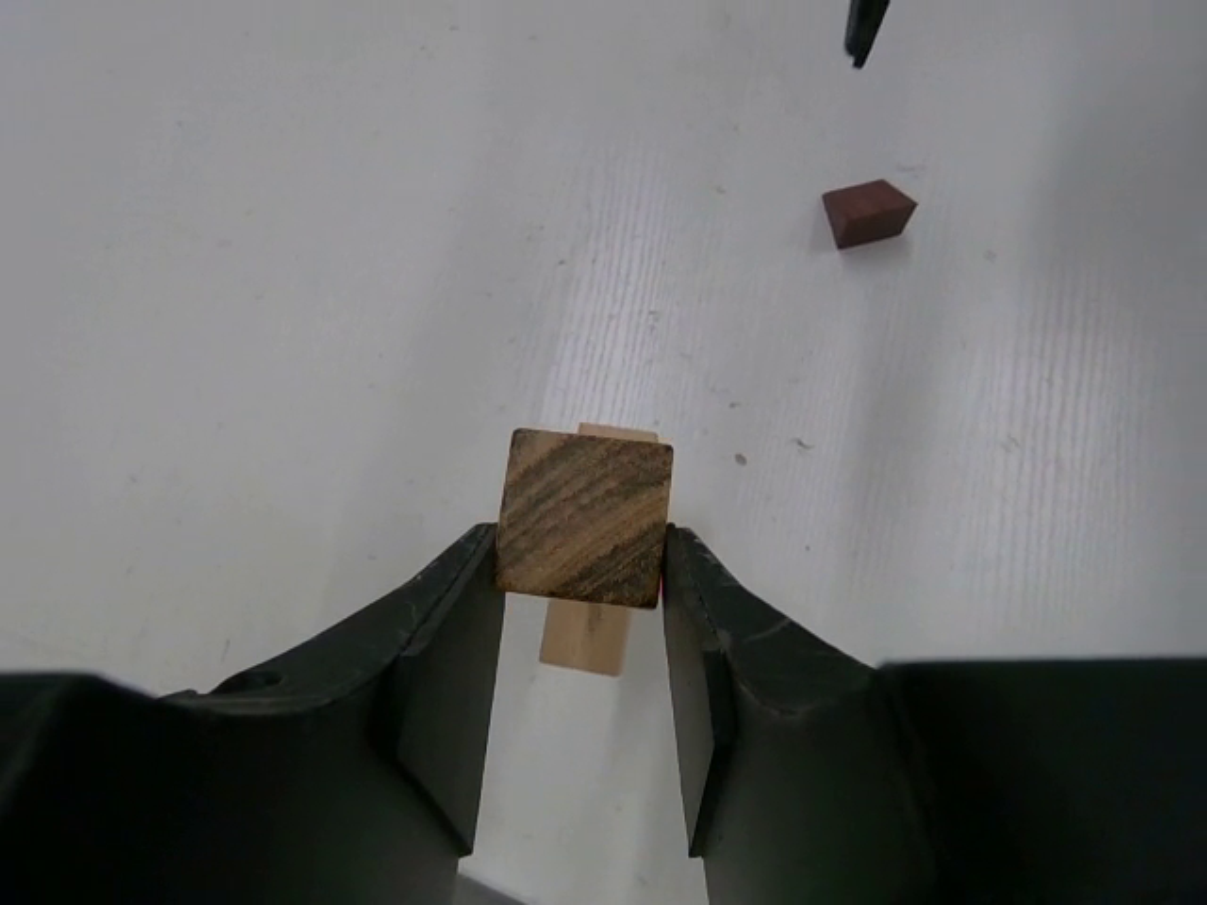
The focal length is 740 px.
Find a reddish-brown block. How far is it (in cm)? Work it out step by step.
Location: (870, 212)
Opposite edges: (830, 222), (914, 201)
Span in pixels = √((914 − 830)² + (222 − 201)²) = 87 px
Actual span ≈ 3.5 cm
Distance = focal length × actual span ÷ span in pixels = 740 × 3.5 ÷ 87 = 29.8 cm
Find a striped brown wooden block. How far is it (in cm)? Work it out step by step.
Location: (585, 498)
Opposite edges: (502, 507), (665, 527)
Span in pixels = √((665 − 502)² + (527 − 507)²) = 164 px
Actual span ≈ 2.9 cm
Distance = focal length × actual span ÷ span in pixels = 740 × 2.9 ÷ 164 = 13.1 cm
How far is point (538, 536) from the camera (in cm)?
13.0
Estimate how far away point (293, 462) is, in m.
0.351
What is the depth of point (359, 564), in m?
0.339
